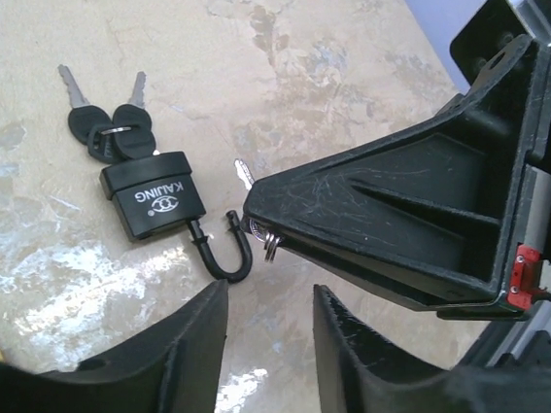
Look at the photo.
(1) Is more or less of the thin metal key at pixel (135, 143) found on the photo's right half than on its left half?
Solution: Less.
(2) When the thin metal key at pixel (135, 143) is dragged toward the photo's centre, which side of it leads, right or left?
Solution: Right.
